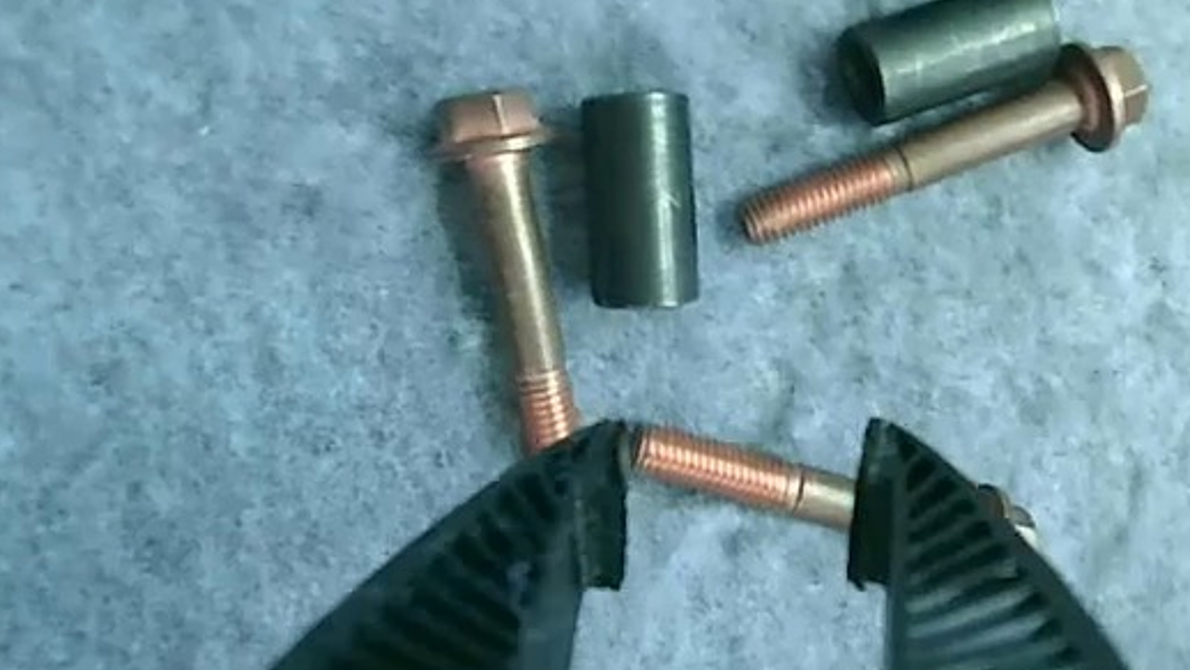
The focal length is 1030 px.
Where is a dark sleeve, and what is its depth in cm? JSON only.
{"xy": [641, 196], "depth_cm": 16.4}
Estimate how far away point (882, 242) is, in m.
0.190
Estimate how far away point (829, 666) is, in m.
0.194
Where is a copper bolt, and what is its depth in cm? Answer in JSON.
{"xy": [719, 470], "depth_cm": 18.0}
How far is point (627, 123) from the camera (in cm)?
16.3
